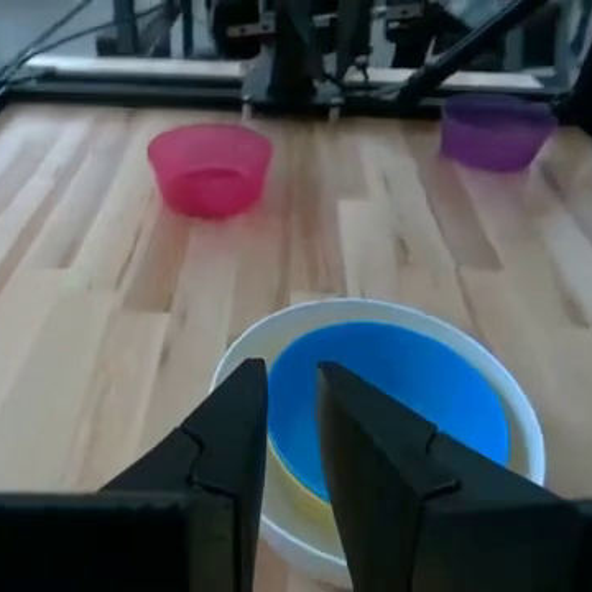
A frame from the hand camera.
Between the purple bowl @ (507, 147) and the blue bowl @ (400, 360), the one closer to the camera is the blue bowl.
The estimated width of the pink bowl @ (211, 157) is ten centimetres.
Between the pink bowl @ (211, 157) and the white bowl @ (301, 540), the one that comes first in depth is the white bowl.
